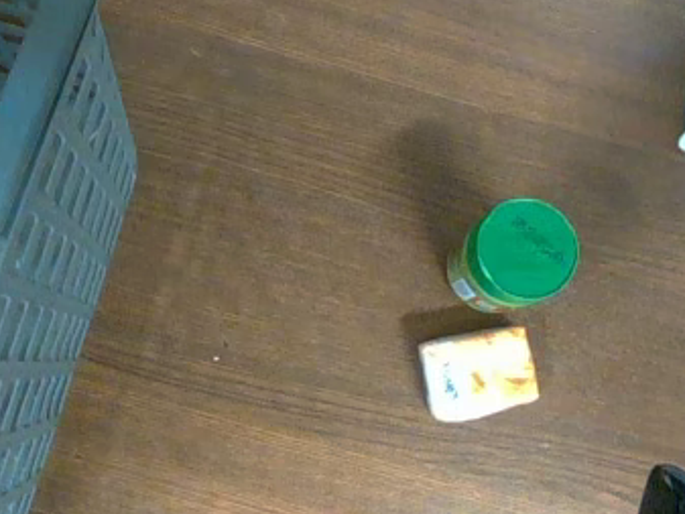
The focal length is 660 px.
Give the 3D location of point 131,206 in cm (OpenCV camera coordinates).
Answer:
(-16.0, -3.8, 49.5)

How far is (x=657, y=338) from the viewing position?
511mm

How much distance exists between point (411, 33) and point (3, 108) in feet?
1.255

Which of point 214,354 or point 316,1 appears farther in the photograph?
point 316,1

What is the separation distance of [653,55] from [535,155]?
0.452ft

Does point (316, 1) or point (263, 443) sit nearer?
point (263, 443)

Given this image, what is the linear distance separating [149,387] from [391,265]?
0.200 metres

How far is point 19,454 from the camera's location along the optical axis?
0.361m

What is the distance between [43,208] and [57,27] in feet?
0.284

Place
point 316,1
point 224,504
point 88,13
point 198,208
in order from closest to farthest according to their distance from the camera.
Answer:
point 88,13, point 224,504, point 198,208, point 316,1

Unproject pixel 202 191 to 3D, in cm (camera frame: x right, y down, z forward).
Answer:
(-10.7, -4.9, 50.2)

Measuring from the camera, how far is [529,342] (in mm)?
501

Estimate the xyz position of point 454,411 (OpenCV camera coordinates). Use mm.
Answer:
(78, 108, 462)

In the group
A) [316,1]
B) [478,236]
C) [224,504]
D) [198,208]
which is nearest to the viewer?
[478,236]

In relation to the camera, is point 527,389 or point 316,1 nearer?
point 527,389

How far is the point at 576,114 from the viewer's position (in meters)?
0.541

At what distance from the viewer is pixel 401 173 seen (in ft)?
1.701

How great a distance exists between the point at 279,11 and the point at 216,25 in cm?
5.2

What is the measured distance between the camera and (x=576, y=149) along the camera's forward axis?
1.756ft

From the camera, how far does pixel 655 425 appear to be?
0.497 meters

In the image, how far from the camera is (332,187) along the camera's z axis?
511 millimetres

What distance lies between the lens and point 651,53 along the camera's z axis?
557 millimetres

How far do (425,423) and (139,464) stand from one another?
208 mm
